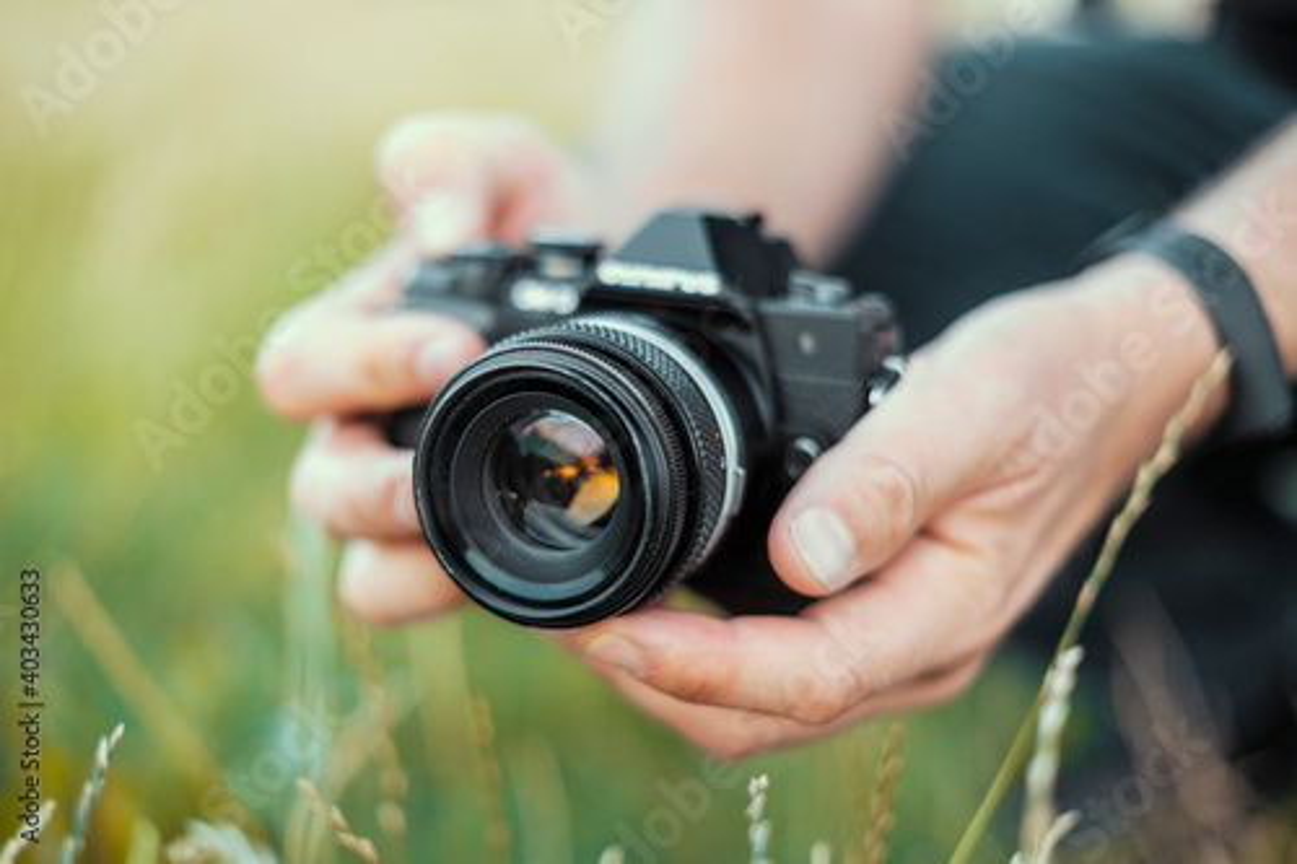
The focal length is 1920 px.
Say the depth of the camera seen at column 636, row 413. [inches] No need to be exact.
16
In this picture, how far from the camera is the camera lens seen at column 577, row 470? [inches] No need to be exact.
17
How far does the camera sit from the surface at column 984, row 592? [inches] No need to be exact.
19
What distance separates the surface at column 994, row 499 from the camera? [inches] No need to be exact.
19
